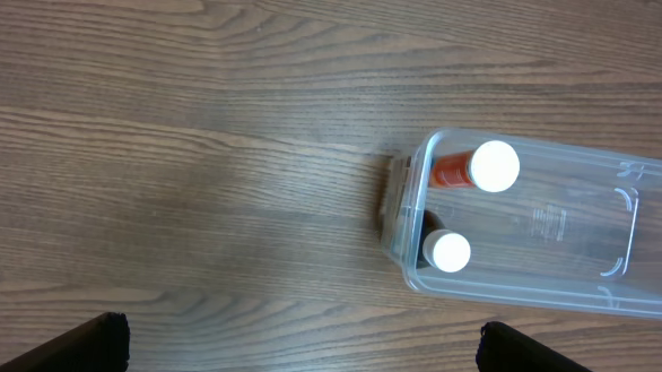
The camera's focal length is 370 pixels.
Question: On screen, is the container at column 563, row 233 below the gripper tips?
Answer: no

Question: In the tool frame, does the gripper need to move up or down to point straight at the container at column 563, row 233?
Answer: down

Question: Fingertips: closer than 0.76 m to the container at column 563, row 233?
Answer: yes

